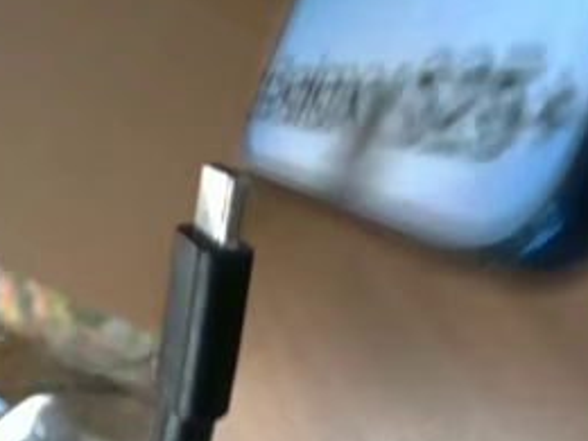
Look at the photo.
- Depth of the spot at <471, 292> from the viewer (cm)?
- 45 cm
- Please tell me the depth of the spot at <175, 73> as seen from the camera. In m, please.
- 0.79 m
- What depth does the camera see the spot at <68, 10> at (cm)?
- 74 cm
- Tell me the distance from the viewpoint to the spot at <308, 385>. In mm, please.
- 560 mm
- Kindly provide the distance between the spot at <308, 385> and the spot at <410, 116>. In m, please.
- 0.50 m
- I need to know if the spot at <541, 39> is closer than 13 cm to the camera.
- Yes
